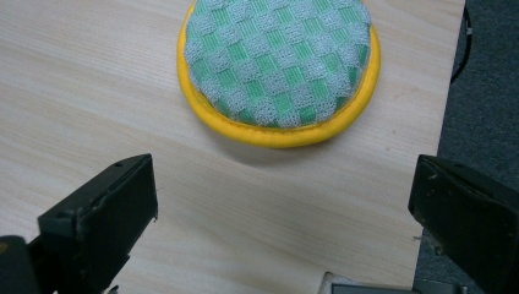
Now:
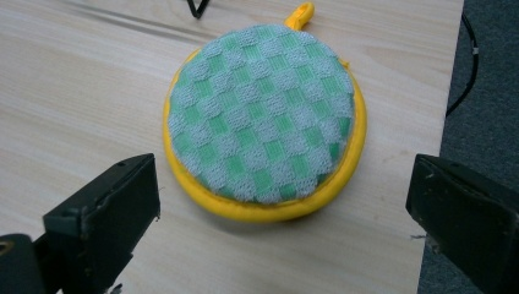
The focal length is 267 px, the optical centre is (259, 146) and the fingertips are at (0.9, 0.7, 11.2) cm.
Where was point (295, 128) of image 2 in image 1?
[313, 55]
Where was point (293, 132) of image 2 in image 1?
[312, 59]
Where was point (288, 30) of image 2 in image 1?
out of view
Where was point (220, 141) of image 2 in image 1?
[240, 67]
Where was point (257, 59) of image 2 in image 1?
out of view
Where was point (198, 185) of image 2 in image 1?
[216, 113]
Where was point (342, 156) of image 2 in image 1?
[358, 83]
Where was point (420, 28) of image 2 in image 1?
out of view
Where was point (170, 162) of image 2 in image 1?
[186, 94]
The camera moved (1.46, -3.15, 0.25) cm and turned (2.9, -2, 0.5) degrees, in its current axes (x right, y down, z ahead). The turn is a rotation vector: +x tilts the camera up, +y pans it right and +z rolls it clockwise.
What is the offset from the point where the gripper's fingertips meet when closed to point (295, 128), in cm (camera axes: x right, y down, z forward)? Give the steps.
Same point in image 1: (313, 55)
Lens distortion: small
Without the rotation = (313, 55) rotated by (-2.9, 2, -0.5) degrees = (321, 69)
Disparity in y = 69 − 128 = -59 px
Pixels from centre = 69 − 146 = -77 px
Depth = (focal length × move down − pixels from centre × move ahead) / disparity = (267 × (-3.15) − (-77) × 0.25) / (-59) = (-841.05 − (-19.25)) / (-59) = -821.8 / (-59) = 13.9 cm
Right of the camera = (x − centre x) × depth / focal length = (295 − 259) × 13.9 / 267 = 1.9 cm
Down from the camera = (y − centre y) × depth / focal length = (128 − 146) × 13.9 / 267 = -0.9 cm
From the fingertips = (right, down, depth) − fingertips = (1.9, -0.9, 13.9) − (0.9, 0.7, 11.2) = (1.0, -1.6, 2.7) cm
Between the fingers? no
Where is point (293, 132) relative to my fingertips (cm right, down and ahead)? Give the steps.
Same point in image 1: (312, 59)
Lens distortion: small
Without the rotation = (312, 59) rotated by (-2.9, 2, -0.5) degrees = (320, 73)
Disparity in y = 73 − 132 = -59 px
Pixels from centre = 73 − 146 = -73 px
Depth = (focal length × move down − pixels from centre × move ahead) / disparity = (267 × (-3.15) − (-73) × 0.25) / (-59) = (-841.05 − (-18.25)) / (-59) = -822.8 / (-59) = 13.9 cm
Right of the camera = (x − centre x) × depth / focal length = (293 − 259) × 13.9 / 267 = 1.8 cm
Down from the camera = (y − centre y) × depth / focal length = (132 − 146) × 13.9 / 267 = -0.7 cm
From the fingertips = (right, down, depth) − fingertips = (1.8, -0.7, 13.9) − (0.9, 0.7, 11.2) = (0.9, -1.4, 2.7) cm
Between the fingers? no
